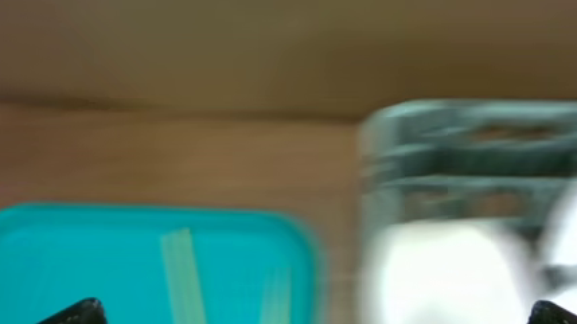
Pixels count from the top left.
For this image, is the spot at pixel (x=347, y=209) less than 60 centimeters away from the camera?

Yep

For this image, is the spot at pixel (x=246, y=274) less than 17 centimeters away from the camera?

Nope

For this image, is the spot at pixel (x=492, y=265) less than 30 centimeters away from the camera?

Yep

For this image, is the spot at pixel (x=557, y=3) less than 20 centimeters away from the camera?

Nope

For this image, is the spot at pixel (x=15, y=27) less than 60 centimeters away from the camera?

Yep

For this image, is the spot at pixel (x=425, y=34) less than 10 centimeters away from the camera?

Nope

